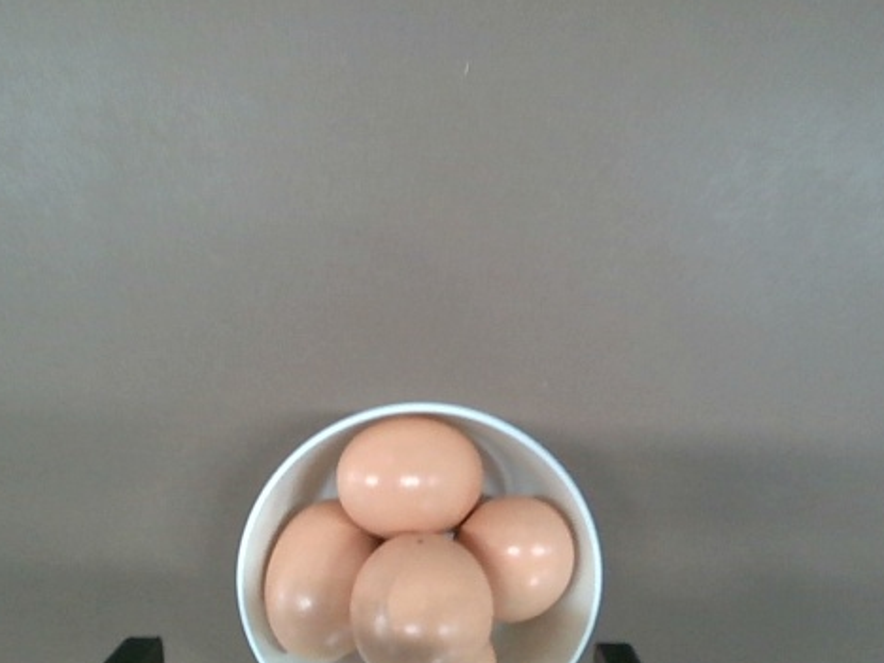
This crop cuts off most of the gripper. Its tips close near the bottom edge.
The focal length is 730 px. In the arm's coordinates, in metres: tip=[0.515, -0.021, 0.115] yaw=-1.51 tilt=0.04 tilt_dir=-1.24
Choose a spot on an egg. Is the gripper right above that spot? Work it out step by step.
Egg: at (410, 473)
Going straight down, the gripper lands at: (387, 590)
Offset right in the picture: about 0.008 m
Offset up in the picture: about 0.027 m
Picture right, in the arm's axes = (cos(yaw), sin(yaw)) = (cos(-1.51), sin(-1.51)) = (0.061, -0.998)
Picture up, in the arm's axes = (-sin(yaw), cos(yaw)) = (0.998, 0.061)
Move = offset right * picture right + offset up * picture up = 0.008 * (0.061, -0.998) + 0.027 * (0.998, 0.061) = (0.027, -0.006) m
Target = tip + move = (0.515, -0.021) + (0.027, -0.006) = (0.542, -0.027) m
Length of the move = sqrt(0.027^2 + (-0.006)^2) = 0.028 m
Lined up (within 0.02 m)? 0.028 >= 0.02, so no
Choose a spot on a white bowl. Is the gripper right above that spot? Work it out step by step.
White bowl: at (539, 648)
Going straight down, the gripper lands at: (387, 590)
Offset right in the picture: about 0.052 m
Offset up in the picture: about -0.039 m
Picture right, in the arm's axes = (cos(yaw), sin(yaw)) = (cos(-1.51), sin(-1.51)) = (0.061, -0.998)
Picture up, in the arm's axes = (-sin(yaw), cos(yaw)) = (0.998, 0.061)
Move = offset right * picture right + offset up * picture up = 0.052 * (0.061, -0.998) + (-0.039) * (0.998, 0.061) = (-0.036, -0.054) m
Target = tip + move = (0.515, -0.021) + (-0.036, -0.054) = (0.479, -0.075) m
Length of the move = sqrt((-0.036)^2 + (-0.054)^2) = 0.065 m
Lined up (within 0.02 m)? 0.065 >= 0.02, so no
